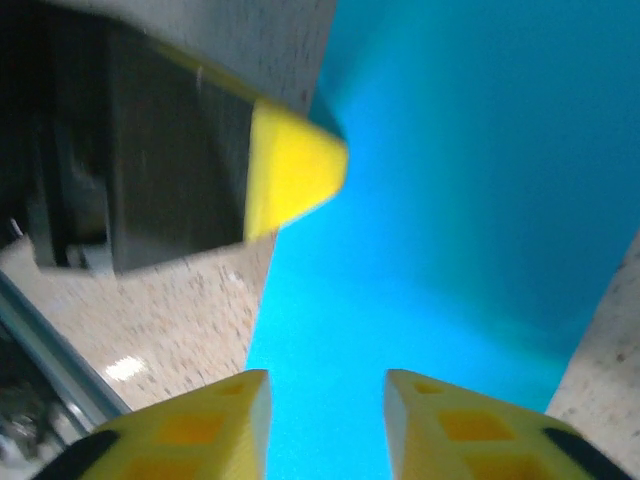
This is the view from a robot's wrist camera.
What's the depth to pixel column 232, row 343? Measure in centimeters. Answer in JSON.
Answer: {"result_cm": 19.7}
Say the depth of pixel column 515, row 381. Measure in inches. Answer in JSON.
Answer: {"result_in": 5.1}
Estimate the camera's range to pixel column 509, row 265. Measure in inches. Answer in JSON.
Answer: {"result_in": 5.0}
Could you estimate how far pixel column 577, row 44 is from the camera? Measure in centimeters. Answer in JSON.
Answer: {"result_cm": 11.5}
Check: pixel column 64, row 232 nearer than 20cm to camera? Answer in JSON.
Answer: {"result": true}
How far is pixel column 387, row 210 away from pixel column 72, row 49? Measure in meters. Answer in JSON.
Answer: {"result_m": 0.107}
